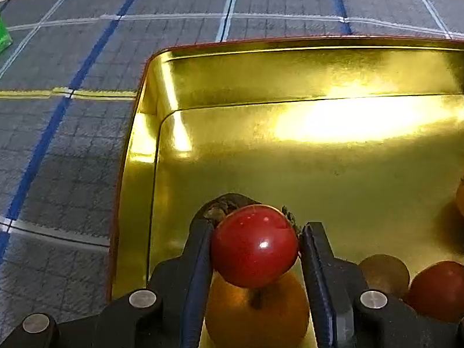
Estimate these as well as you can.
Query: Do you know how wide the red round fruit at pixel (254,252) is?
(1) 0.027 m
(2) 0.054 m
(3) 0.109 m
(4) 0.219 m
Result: (1)
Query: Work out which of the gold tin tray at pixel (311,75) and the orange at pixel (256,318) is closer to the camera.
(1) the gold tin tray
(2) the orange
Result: (2)
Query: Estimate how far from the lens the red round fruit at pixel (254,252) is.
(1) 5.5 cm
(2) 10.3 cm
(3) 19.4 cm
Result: (2)
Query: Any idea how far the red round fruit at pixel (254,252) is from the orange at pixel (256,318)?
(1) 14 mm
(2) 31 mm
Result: (2)
